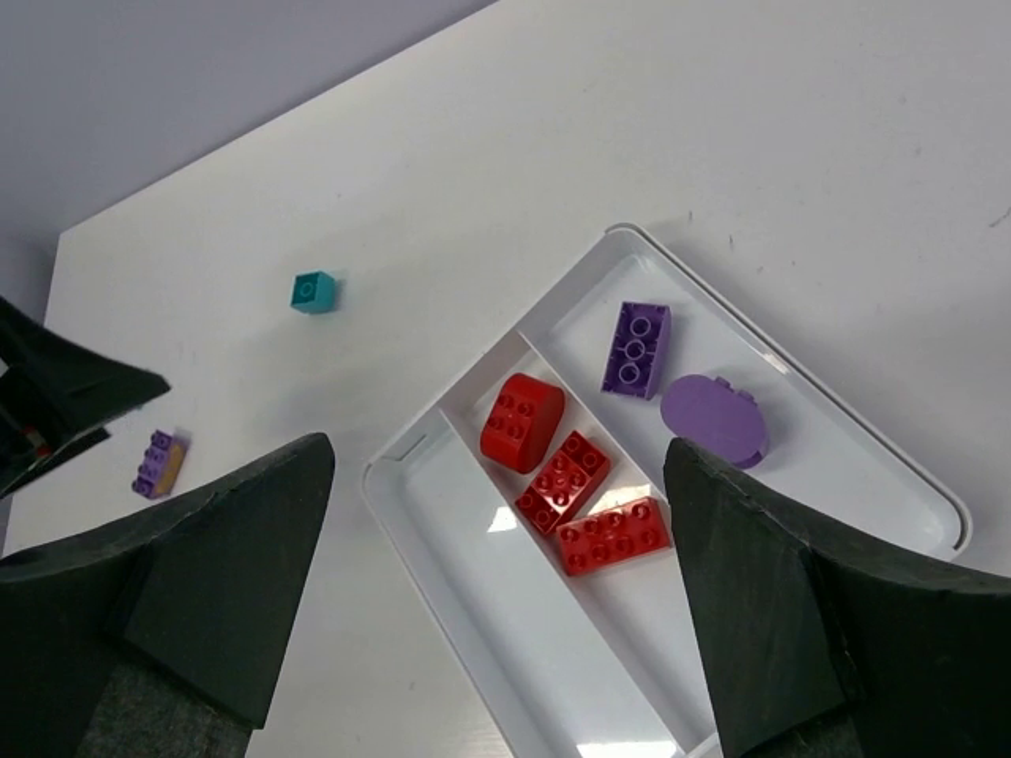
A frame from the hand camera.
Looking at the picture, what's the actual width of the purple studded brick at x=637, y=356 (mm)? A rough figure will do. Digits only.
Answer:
36
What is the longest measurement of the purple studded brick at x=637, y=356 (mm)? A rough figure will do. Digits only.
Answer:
61
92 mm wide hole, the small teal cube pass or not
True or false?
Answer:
true
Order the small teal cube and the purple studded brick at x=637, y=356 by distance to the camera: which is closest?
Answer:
purple studded brick
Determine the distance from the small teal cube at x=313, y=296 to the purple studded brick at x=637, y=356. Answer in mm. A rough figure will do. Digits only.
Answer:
301
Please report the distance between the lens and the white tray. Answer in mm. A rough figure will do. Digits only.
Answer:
380
